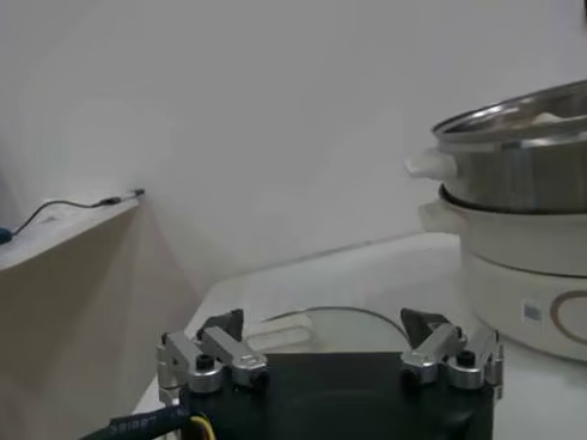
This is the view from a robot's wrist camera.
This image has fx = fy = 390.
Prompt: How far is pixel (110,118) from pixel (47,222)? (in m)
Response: around 0.223 m

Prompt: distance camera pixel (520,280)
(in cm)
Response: around 34.2 cm

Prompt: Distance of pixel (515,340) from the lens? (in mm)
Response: around 368 mm

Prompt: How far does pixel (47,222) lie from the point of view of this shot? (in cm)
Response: around 69.4 cm

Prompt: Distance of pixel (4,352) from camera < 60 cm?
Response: nope

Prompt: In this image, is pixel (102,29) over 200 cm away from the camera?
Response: nope

